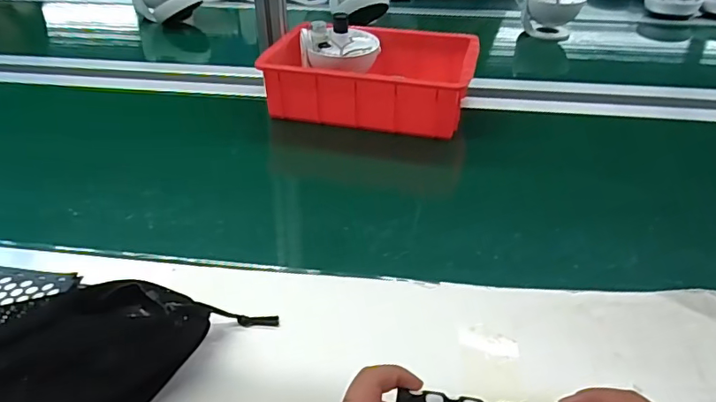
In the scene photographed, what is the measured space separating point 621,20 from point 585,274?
0.967 m

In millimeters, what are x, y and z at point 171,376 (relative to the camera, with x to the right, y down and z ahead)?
(-139, 132, 386)

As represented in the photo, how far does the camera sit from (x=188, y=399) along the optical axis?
1.226 ft

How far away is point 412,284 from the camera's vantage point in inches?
18.47

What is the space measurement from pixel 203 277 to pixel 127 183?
0.223 metres

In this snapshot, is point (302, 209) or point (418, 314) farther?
point (302, 209)

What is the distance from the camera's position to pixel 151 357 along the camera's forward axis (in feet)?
1.240

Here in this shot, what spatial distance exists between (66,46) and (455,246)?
1758mm

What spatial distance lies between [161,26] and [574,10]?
2.818ft

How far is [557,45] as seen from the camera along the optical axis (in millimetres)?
1111

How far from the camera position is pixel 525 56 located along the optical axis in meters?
1.125

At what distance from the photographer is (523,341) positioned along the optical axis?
16.41 inches

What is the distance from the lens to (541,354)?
40.7cm

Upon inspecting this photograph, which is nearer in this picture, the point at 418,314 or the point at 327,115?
the point at 418,314

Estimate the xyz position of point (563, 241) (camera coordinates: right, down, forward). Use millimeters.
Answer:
(204, 40, 516)

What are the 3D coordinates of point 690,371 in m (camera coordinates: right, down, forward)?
(0.254, 0.130, 0.396)

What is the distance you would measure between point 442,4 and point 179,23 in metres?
0.800

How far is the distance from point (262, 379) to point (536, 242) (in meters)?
0.296

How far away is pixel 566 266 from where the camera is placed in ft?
1.630

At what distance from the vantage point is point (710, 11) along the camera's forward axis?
1.154 meters

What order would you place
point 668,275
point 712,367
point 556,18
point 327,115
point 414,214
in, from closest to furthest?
1. point 712,367
2. point 668,275
3. point 414,214
4. point 327,115
5. point 556,18

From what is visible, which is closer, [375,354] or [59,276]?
[375,354]

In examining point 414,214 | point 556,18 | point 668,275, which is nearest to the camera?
point 668,275
